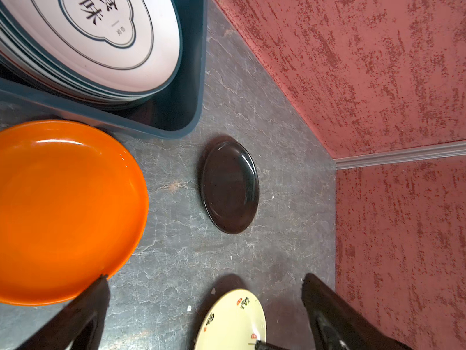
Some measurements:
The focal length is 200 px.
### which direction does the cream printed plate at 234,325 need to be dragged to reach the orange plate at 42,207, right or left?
left

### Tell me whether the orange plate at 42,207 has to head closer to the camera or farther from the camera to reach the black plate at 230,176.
farther

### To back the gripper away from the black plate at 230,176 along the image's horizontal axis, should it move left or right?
left

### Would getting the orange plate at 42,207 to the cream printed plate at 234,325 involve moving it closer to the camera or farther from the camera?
farther

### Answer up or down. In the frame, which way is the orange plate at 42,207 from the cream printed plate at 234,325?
up

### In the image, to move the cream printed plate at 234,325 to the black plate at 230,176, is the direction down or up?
up

